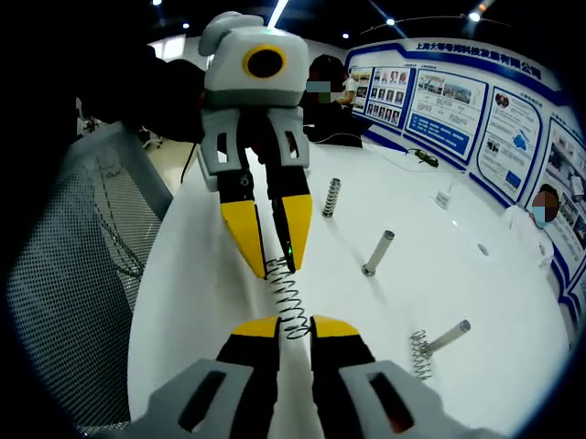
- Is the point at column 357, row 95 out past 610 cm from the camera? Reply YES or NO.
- NO.
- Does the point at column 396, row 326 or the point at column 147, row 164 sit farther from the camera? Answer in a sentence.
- Seen from the camera, of the point at column 396, row 326 and the point at column 147, row 164 the further one is the point at column 147, row 164.
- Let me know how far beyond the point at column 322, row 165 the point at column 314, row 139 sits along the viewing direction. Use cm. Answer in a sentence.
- The difference in camera distance, the point at column 314, row 139 minus the point at column 322, row 165, is 17.5 cm.
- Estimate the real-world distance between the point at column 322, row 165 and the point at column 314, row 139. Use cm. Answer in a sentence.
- In the real scene, the point at column 322, row 165 and the point at column 314, row 139 are separated by 23.5 cm, point to point.
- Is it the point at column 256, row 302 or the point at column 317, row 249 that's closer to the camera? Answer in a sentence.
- Between the point at column 256, row 302 and the point at column 317, row 249, the one that comes first in depth is the point at column 256, row 302.
